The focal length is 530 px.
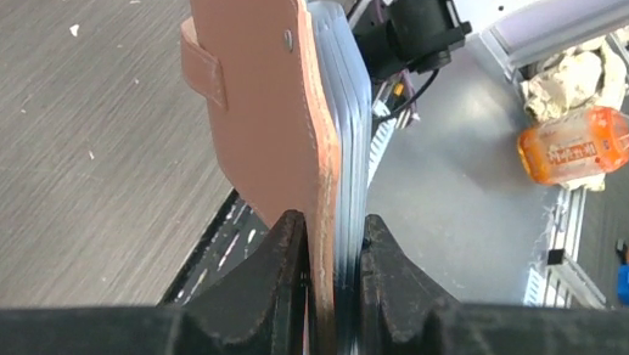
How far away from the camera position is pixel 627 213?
3.28 m

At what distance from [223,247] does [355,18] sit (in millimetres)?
352

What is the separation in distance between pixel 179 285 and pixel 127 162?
0.368ft

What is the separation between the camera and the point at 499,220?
0.78 m

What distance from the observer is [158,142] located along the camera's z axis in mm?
462

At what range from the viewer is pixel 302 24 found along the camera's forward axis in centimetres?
12.1

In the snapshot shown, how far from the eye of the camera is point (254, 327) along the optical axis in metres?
0.07

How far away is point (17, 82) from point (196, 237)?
0.610 ft

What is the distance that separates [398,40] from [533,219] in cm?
43.4

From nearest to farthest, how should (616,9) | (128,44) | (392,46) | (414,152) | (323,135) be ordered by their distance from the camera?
(323,135) → (128,44) → (392,46) → (414,152) → (616,9)

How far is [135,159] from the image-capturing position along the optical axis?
446mm

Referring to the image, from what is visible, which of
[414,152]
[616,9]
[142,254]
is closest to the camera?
[142,254]

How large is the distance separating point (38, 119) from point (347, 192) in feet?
1.20

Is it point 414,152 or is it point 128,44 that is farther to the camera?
point 414,152

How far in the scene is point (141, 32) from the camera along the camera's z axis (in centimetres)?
47.2

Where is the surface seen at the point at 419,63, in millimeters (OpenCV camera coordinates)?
(115, -125, 568)

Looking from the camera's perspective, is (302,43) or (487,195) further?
(487,195)

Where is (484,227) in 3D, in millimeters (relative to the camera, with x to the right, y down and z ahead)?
(245, 72, 748)

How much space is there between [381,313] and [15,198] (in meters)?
0.38

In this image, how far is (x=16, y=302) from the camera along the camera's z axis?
37.2 cm

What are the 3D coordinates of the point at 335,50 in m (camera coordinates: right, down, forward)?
(0.005, -0.030, 0.124)

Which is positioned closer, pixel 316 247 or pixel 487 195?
pixel 316 247

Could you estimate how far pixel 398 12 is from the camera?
0.55 meters
